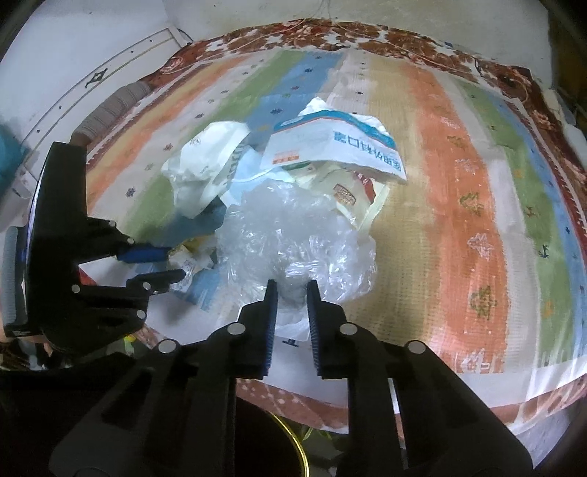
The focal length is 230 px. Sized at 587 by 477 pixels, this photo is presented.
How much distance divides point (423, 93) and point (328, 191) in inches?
17.38

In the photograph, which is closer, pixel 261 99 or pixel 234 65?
pixel 261 99

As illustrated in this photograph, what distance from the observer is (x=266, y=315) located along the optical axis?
84mm

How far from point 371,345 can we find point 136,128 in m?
0.684

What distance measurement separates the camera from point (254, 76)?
19.59 inches

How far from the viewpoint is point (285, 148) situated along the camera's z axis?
218 mm

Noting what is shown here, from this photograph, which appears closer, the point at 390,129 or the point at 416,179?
the point at 416,179

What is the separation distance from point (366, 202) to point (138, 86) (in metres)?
0.990

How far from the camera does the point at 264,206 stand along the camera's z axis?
135mm

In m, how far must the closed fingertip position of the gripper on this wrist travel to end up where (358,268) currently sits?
0.044

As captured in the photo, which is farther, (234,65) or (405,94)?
(234,65)

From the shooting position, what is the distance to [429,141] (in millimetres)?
286

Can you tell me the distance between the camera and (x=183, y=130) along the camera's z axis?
0.394 m

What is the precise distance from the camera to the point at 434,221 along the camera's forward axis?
219 mm

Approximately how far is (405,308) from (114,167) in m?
0.577

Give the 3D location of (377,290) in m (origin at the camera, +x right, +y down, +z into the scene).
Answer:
(0.078, 0.052, 0.189)

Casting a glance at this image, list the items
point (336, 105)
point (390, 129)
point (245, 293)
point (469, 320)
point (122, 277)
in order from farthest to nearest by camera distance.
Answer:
point (336, 105), point (390, 129), point (122, 277), point (469, 320), point (245, 293)

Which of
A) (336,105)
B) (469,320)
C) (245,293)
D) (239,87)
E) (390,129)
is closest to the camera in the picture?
(245,293)

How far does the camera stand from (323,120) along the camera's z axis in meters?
0.225

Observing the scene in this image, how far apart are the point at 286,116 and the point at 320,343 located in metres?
0.374

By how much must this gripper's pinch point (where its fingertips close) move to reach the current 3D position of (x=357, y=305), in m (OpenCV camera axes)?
(0.057, 0.028, 0.055)

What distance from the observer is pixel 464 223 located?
21.4 centimetres

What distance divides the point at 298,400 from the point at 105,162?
0.617 meters

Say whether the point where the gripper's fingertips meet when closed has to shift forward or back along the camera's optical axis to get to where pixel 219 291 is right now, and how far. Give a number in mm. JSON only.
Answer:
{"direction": "forward", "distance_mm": 77}

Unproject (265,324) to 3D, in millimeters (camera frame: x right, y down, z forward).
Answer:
(-9, 34, 78)

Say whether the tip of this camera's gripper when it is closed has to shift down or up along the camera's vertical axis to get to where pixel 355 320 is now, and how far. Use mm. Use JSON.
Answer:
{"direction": "down", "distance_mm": 39}

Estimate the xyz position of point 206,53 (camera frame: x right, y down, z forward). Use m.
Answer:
(-0.414, -0.873, 0.779)
